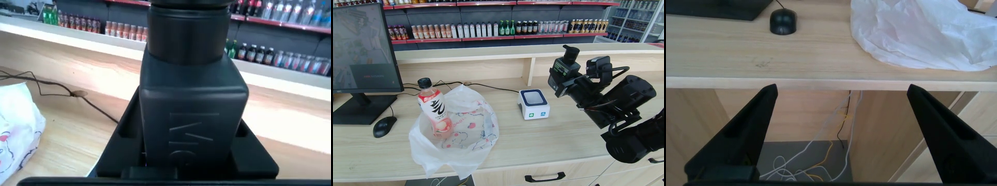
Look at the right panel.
the bag near (920, 31) camera range ... 24.8 centimetres
the surface at (742, 145) camera range ... 7.8 centimetres
nearer the camera, the surface at (795, 142) or the surface at (985, 115) ... the surface at (985, 115)
estimated depth of the surface at (875, 114) ... 71.5 centimetres
camera-to-surface at (783, 130) distance ... 112.7 centimetres
